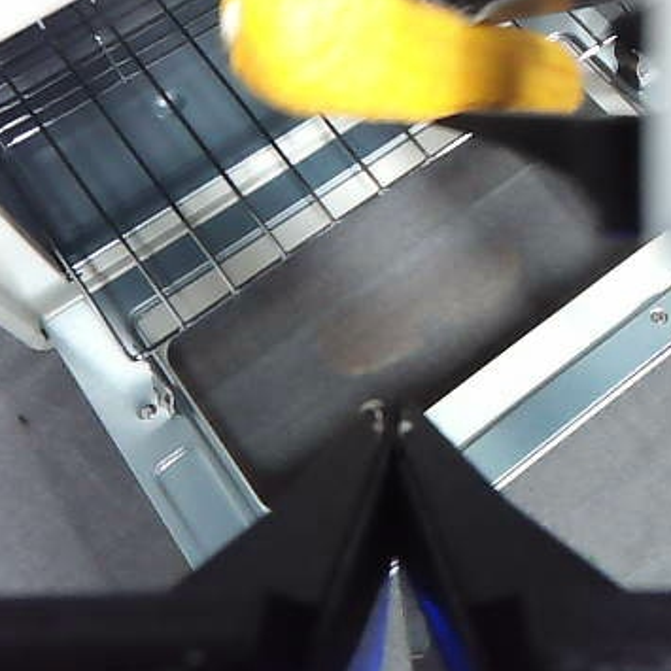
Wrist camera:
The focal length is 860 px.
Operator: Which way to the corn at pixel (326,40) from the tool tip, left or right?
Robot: Left
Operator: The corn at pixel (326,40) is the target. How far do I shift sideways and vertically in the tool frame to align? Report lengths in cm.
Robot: Left: 1.5 centimetres, up: 4.9 centimetres
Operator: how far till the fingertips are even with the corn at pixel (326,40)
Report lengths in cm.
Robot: 8.5 centimetres
